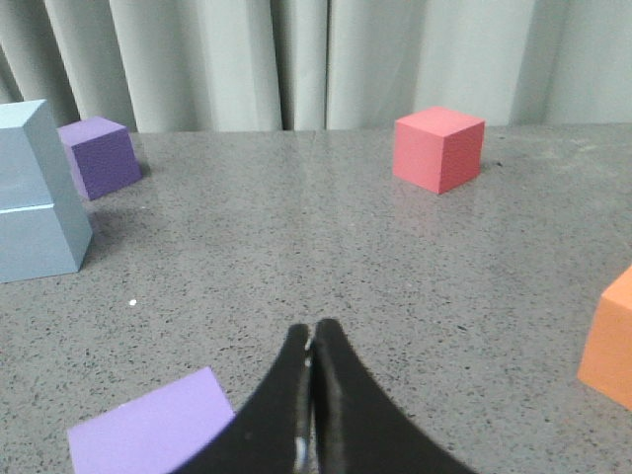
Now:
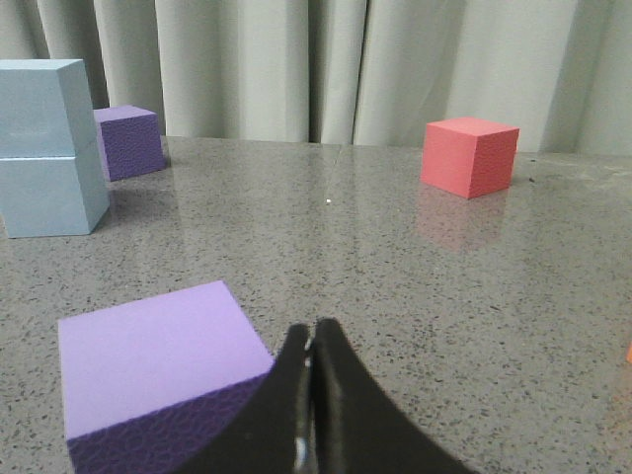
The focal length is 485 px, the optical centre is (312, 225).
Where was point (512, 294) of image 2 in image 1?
[477, 310]
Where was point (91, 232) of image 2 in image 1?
[79, 269]
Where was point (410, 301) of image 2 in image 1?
[385, 327]
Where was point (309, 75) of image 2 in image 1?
[277, 63]
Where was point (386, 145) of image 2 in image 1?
[359, 128]
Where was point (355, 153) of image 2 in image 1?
[329, 141]
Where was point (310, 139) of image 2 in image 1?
[284, 125]
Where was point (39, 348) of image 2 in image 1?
[49, 411]
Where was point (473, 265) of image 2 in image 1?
[443, 277]
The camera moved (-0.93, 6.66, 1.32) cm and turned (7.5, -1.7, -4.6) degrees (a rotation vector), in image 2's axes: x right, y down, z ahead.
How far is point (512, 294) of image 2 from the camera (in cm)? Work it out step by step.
In image 1: (477, 310)
Lens distortion: small
With the camera's turn undone = (477, 310) rotated by (-7.5, 1.7, 4.6) degrees = (489, 393)
Parallax in y = 393 - 294 = 99 px
Pixels from centre = 393 - 225 = 168 px
Depth = (focal length * move down - pixels from centre * move ahead) / parallax = (485 * 6.66 - 168 * 1.32) / 99 = (3230.1 - 221.76) / 99 = 3008.34 / 99 = 30.4 cm
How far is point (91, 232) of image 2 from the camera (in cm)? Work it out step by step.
In image 1: (79, 269)
Lens distortion: small
With the camera's turn undone = (79, 269) rotated by (-7.5, 1.7, 4.6) degrees = (87, 314)
Parallax in y = 314 - 232 = 82 px
Pixels from centre = 314 - 225 = 89 px
Depth = (focal length * move down - pixels from centre * move ahead) / parallax = (485 * 6.66 - 89 * 1.32) / 82 = (3230.1 - 117.48) / 82 = 3112.62 / 82 = 38.0 cm
